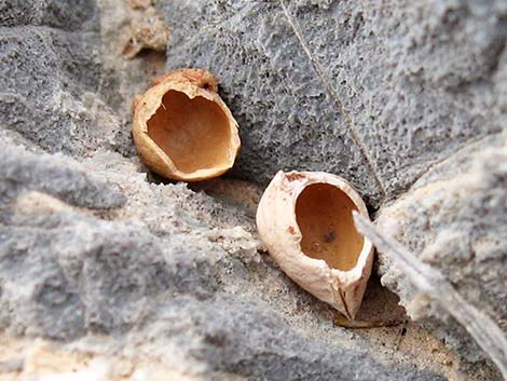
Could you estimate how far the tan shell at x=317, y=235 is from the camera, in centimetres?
Roughly 13.9 cm.
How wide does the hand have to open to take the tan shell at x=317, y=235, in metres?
Roughly 0.012 m.
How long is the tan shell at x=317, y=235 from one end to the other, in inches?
Roughly 0.7 in.
